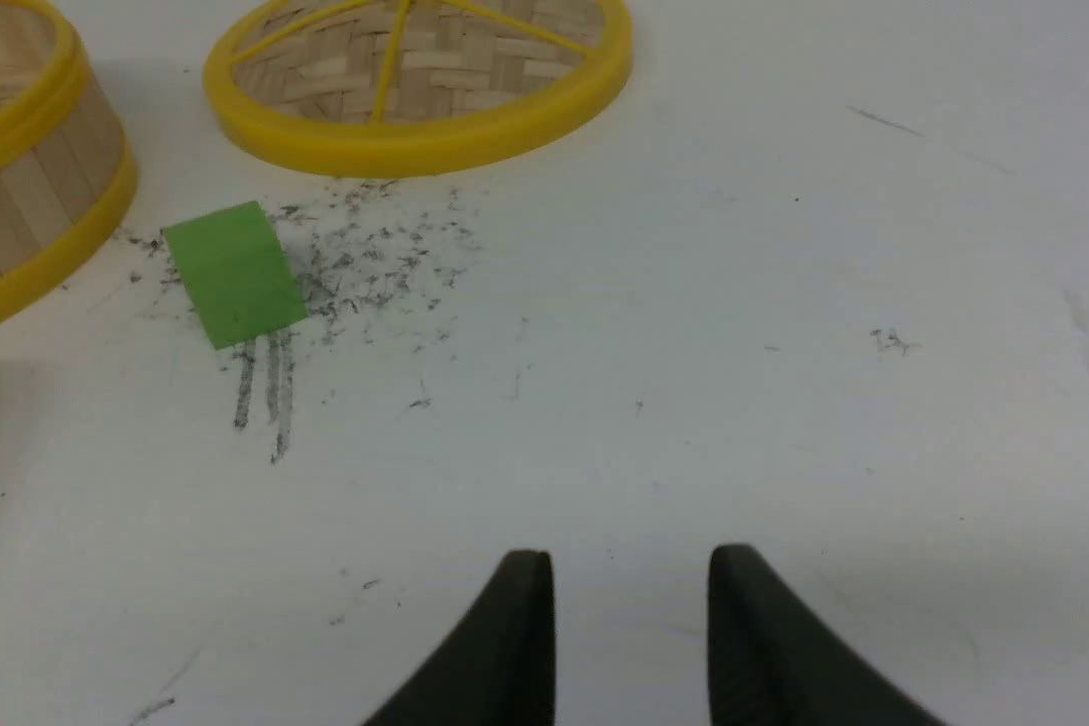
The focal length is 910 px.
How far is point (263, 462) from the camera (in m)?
0.292
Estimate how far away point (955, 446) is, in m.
0.277
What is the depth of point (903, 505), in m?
0.262
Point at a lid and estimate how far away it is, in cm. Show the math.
Location: (420, 81)
Edge pixels: (205, 89), (621, 89)
Span in pixels = 621 - 205 = 416 px
Real span ≈ 20.5 cm
Distance from the camera = focal length × real span / span in pixels = 910 × 20.5 / 416 = 44.8 cm
